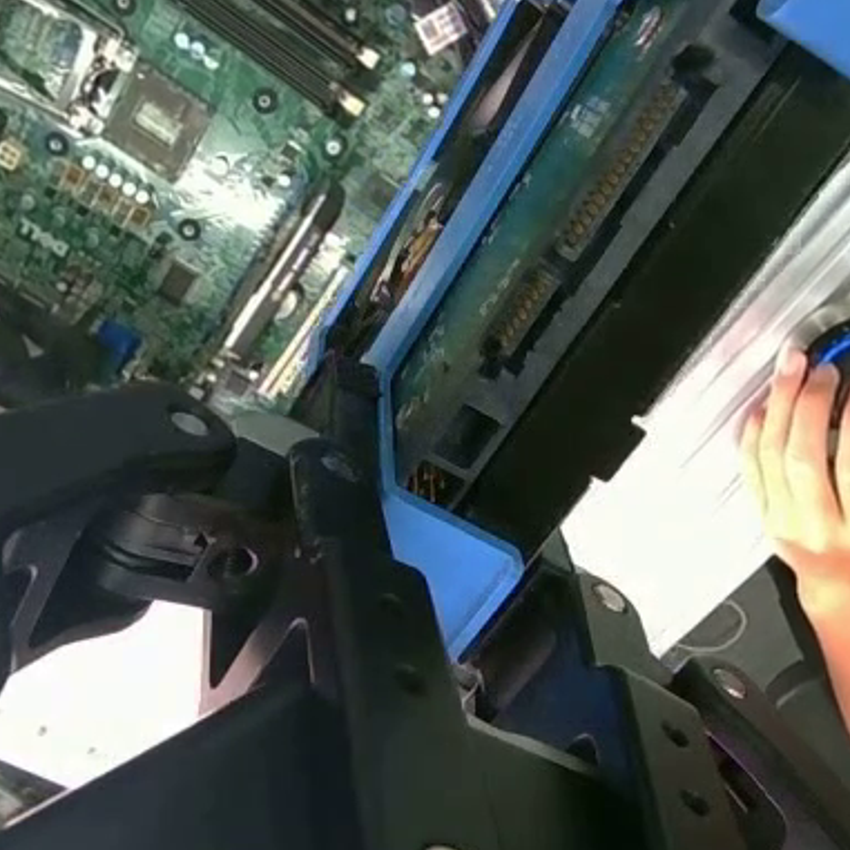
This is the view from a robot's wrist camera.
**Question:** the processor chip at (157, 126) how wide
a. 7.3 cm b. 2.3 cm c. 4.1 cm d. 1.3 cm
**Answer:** c

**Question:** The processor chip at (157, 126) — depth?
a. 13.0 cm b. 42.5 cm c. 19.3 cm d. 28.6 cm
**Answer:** b

